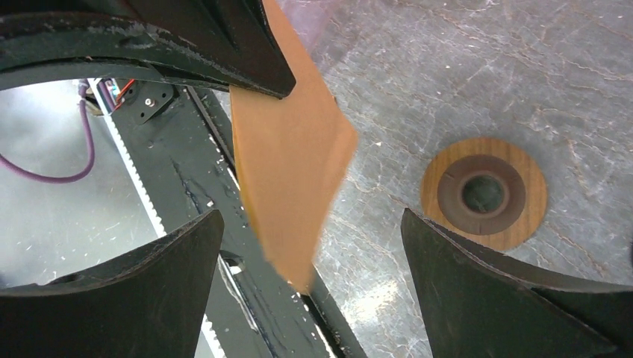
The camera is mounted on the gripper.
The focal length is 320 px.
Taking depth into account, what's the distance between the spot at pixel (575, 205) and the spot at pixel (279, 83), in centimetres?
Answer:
approx. 27.0 cm
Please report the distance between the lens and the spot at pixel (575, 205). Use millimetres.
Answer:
approx. 264 mm
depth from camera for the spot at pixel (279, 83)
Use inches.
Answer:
approx. 5.6 in
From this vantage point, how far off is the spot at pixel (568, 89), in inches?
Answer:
approx. 10.7 in
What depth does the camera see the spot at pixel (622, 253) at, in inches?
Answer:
approx. 9.9 in
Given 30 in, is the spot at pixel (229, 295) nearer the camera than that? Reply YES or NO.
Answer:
YES
